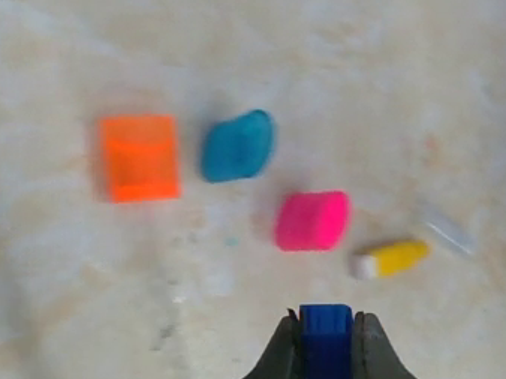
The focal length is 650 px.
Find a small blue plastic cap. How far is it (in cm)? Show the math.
Location: (240, 137)
Edge pixels: (232, 118), (241, 177)
Span in pixels = √((241 − 232)² + (177 − 118)²) = 60 px
Real span ≈ 2.3 cm
Depth = focal length × real span ÷ span in pixels = 650 × 2.3 ÷ 60 = 24.9 cm
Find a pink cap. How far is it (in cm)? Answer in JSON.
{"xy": [310, 226], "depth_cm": 25.9}
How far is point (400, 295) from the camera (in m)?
0.323
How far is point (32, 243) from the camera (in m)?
0.223
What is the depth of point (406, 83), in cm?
32.5
